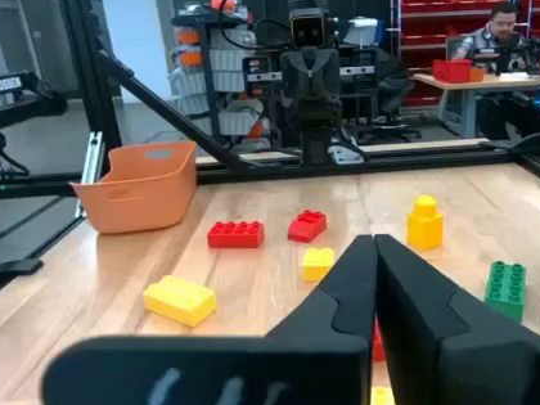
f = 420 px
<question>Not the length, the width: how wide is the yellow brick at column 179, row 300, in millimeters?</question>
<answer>35 mm</answer>
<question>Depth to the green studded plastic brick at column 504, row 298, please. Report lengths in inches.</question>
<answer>14.1 in</answer>
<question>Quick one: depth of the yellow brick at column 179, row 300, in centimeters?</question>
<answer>38.1 cm</answer>
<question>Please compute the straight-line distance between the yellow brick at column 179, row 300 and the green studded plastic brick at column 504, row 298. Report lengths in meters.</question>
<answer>0.289 m</answer>
